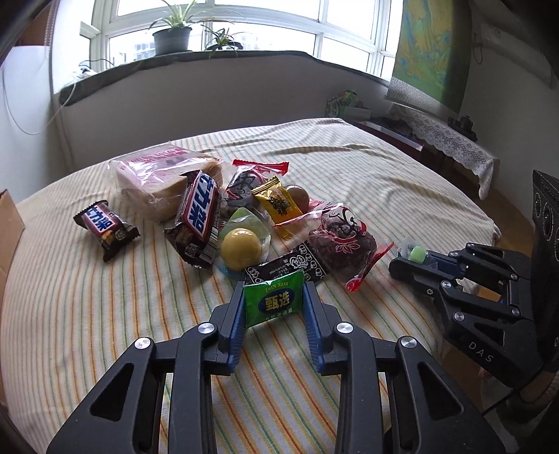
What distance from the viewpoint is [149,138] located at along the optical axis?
0.581m

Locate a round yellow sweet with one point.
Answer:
[240, 248]

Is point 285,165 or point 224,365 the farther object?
point 285,165

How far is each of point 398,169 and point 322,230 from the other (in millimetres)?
241

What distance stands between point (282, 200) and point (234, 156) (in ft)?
0.446

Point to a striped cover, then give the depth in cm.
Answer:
(350, 164), 27.9 cm

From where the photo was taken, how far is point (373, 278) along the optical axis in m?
0.140

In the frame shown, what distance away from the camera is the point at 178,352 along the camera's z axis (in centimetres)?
6.1

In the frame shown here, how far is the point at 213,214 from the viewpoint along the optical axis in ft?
0.470

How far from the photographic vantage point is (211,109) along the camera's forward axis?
0.628 metres

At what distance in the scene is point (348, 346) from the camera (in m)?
0.067

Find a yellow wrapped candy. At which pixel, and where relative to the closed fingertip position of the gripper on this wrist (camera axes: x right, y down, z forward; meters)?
(279, 206), offset (0.003, -0.054, 0.031)

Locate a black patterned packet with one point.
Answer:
[289, 267]

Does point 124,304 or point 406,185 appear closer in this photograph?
point 124,304

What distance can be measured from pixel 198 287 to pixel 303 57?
892 millimetres

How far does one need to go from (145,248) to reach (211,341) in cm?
10.6

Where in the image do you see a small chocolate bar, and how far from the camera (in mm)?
(106, 228), 128 mm

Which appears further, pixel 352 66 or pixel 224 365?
pixel 352 66

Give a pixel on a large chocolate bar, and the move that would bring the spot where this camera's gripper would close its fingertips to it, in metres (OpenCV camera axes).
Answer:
(199, 216), offset (-0.048, -0.045, 0.001)

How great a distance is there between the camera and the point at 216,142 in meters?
0.296

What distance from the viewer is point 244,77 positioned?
0.599m

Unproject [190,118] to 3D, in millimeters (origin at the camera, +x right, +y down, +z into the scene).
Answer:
(-288, -383, 613)

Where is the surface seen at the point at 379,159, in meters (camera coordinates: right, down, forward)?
(0.171, -0.119, 0.310)
